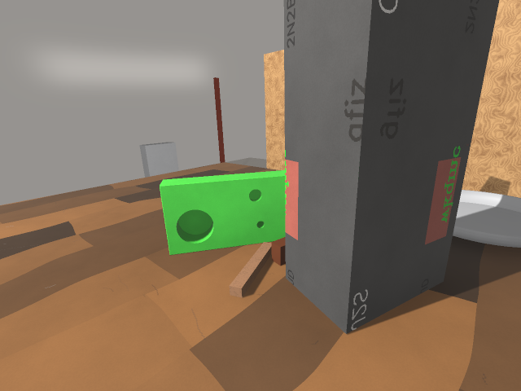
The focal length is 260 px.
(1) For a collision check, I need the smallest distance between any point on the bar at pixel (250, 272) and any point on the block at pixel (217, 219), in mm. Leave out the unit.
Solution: 13
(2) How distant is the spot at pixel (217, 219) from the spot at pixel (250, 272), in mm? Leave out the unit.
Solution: 67
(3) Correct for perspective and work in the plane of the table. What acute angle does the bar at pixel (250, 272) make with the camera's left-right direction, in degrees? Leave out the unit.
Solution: 69
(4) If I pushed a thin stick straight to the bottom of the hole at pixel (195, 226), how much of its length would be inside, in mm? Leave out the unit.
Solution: 20
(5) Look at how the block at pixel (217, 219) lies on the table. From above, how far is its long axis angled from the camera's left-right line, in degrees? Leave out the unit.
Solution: 12
